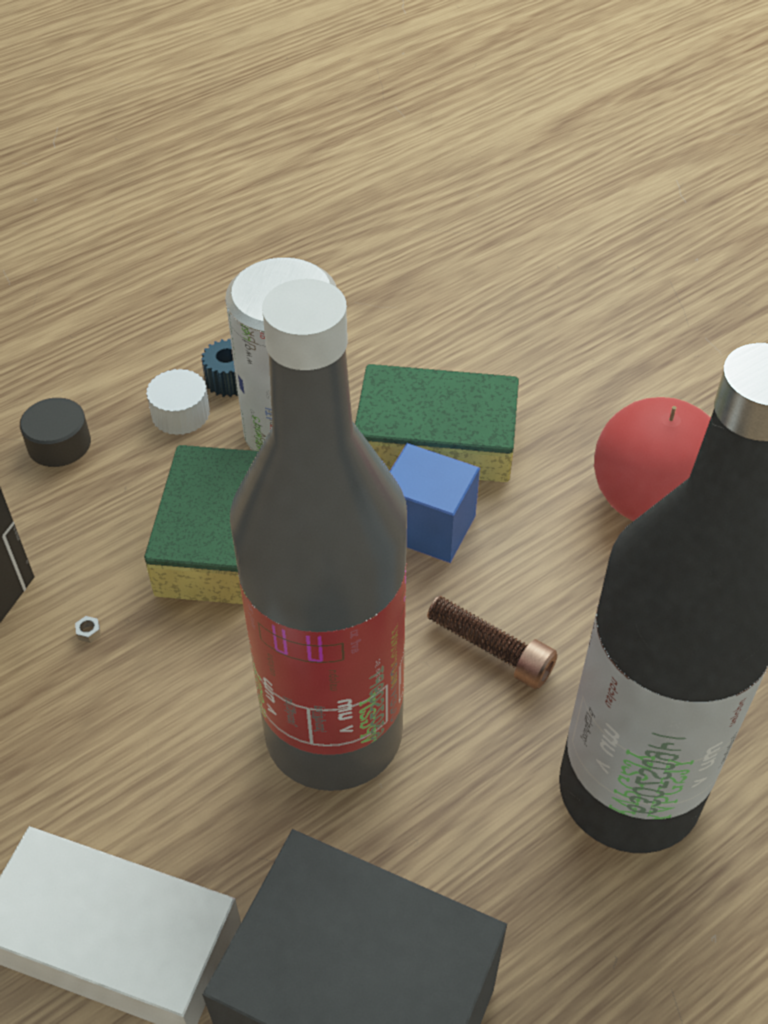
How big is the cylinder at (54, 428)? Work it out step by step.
Real size ≈ 4.6 cm
Edges: (44, 399), (66, 464)
Size in the image = √((66 − 44)² + (464 − 399)²) = 69 px
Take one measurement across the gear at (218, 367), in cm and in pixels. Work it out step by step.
Real size ≈ 3.8 cm
Edges: (215, 341), (222, 396)
Size in the image = √((222 − 215)² + (396 − 341)²) = 55 px
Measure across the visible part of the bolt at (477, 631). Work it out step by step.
Real size ≈ 7.8 cm
Edges: (431, 604), (550, 673)
Size in the image = √((550 − 431)² + (673 − 604)²) = 138 px
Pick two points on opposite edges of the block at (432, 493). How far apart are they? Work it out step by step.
Real size ≈ 6.0 cm
Edges: (414, 549), (445, 456)
Size in the image = √((445 − 414)² + (549 − 456)²) = 98 px
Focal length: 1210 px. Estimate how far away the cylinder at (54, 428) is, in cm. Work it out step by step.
Distance from the camera = focal length × real size ÷ size in the image = 1210 × 4.6 ÷ 69 = 80.7 cm
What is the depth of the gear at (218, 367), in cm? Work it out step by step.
Distance from the camera = focal length × real size ÷ size in the image = 1210 × 3.8 ÷ 55 = 83.6 cm
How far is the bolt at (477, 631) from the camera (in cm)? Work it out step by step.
Distance from the camera = focal length × real size ÷ size in the image = 1210 × 7.8 ÷ 138 = 68.4 cm
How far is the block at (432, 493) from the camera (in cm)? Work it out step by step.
Distance from the camera = focal length × real size ÷ size in the image = 1210 × 6.0 ÷ 98 = 74.1 cm
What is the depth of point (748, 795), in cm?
63.5
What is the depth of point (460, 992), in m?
0.486
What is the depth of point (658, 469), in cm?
69.8
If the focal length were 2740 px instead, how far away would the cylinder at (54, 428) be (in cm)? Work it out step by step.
Distance from the camera = focal length × real size ÷ size in the image = 2740 × 4.6 ÷ 69 = 182.7 cm
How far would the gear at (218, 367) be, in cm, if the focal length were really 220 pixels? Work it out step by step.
Distance from the camera = focal length × real size ÷ size in the image = 220 × 3.8 ÷ 55 = 15.2 cm
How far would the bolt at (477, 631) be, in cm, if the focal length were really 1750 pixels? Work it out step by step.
Distance from the camera = focal length × real size ÷ size in the image = 1750 × 7.8 ÷ 138 = 98.9 cm
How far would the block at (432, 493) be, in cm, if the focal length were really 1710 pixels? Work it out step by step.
Distance from the camera = focal length × real size ÷ size in the image = 1710 × 6.0 ÷ 98 = 104.7 cm
